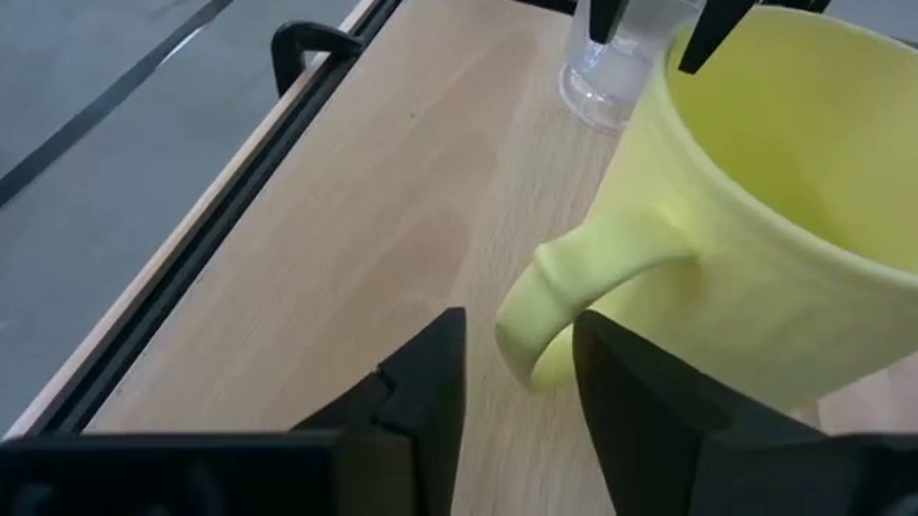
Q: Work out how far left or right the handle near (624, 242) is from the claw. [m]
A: right by 0.017m
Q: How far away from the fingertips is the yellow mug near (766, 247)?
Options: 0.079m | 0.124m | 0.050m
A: 0.050m
